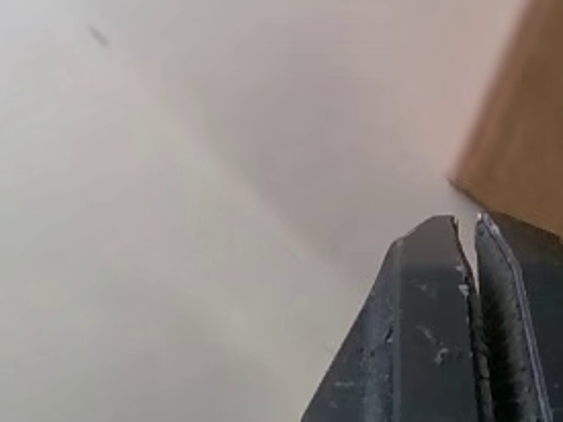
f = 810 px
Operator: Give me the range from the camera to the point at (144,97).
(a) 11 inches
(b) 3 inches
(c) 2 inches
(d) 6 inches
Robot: d
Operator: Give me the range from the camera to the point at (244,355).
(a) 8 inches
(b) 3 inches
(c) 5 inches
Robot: c
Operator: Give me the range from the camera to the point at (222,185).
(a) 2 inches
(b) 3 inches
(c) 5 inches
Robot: c
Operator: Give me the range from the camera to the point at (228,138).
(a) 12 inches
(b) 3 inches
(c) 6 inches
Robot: c
